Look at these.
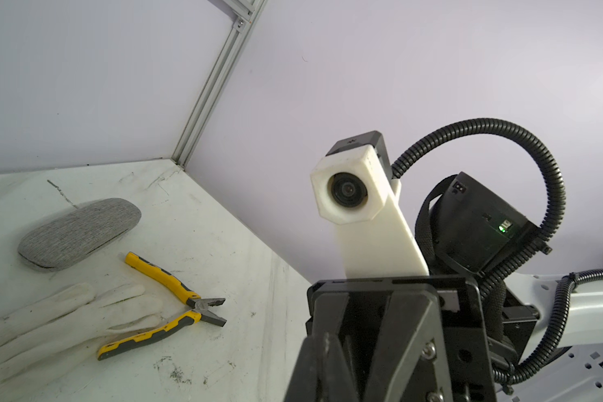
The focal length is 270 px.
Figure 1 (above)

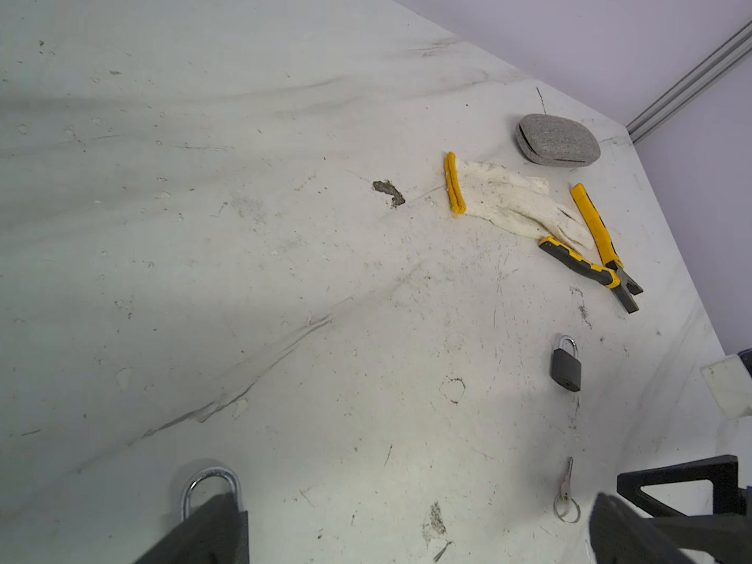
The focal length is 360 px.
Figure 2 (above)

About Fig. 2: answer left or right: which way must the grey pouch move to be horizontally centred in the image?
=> left
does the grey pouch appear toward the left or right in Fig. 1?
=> left
